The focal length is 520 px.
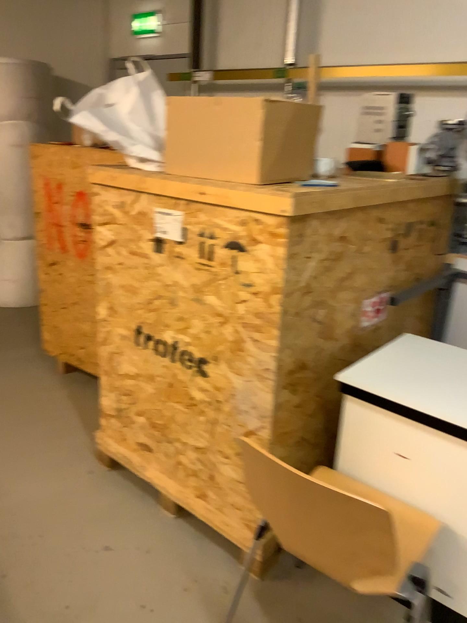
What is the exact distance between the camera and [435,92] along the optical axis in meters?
3.14

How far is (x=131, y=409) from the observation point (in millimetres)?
2197

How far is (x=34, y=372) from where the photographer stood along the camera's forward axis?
326 cm

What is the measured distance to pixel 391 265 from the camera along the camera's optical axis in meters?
2.26

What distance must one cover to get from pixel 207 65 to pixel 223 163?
2.91 m

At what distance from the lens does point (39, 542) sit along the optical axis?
6.53 ft

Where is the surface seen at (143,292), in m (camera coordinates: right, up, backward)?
(-0.34, 0.05, -1.98)

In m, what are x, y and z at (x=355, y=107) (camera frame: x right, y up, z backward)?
(0.82, 1.32, -3.47)

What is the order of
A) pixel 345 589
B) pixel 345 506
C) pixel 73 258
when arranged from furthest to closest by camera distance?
pixel 73 258 > pixel 345 589 > pixel 345 506

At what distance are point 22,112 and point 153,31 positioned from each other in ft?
4.42

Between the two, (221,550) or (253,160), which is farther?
(221,550)

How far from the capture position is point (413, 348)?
2.06 meters

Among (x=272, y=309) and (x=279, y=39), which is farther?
(x=279, y=39)

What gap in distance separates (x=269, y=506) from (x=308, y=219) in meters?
0.86

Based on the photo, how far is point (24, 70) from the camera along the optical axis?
4.25 meters

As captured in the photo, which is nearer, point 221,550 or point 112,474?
point 221,550

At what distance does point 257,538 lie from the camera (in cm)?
185

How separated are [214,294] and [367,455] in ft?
2.49

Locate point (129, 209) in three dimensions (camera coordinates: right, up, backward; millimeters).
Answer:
(-387, 356, -1934)

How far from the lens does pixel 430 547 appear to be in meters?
1.69

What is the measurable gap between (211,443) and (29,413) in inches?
55.4

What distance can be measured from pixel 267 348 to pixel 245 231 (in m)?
0.37

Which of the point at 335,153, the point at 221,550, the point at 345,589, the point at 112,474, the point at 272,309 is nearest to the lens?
the point at 272,309
